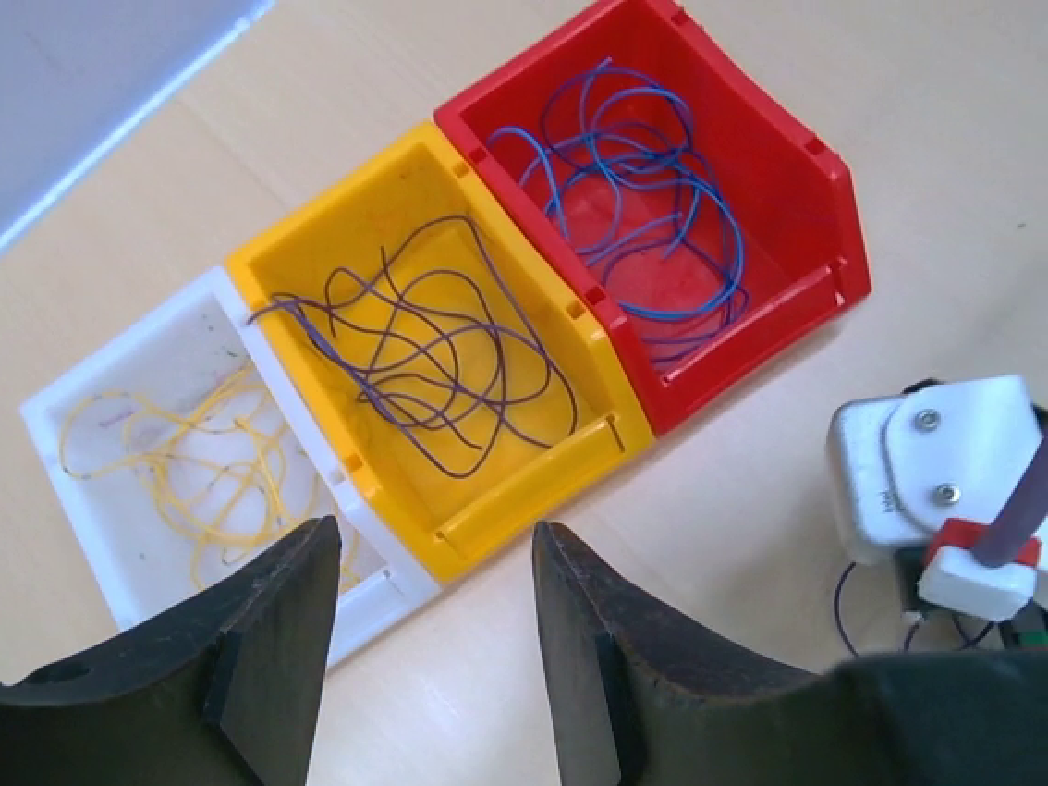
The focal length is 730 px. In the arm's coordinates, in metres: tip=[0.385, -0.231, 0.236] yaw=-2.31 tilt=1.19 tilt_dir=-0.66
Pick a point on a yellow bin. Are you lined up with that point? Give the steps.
Yellow bin: pixel (463, 481)
Going straight down, the gripper lands at: (540, 610)
Offset right in the image: about -0.037 m
Offset up in the image: about 0.065 m
Image right, in the arm's axes = (cos(yaw), sin(yaw)) = (cos(-2.31), sin(-2.31)) = (-0.674, -0.739)
Image up, in the arm's axes = (-sin(yaw), cos(yaw)) = (0.739, -0.674)
Move = offset right * image right + offset up * image up = -0.037 * (-0.674, -0.739) + 0.065 * (0.739, -0.674) = (0.073, -0.016) m
Target = tip + move = (0.385, -0.231) + (0.073, -0.016) = (0.458, -0.247) m
Distance to move = sqrt(0.073^2 + (-0.016)^2) = 0.075 m
Lined up (within 0.02 m)? 0.075 >= 0.02, so no
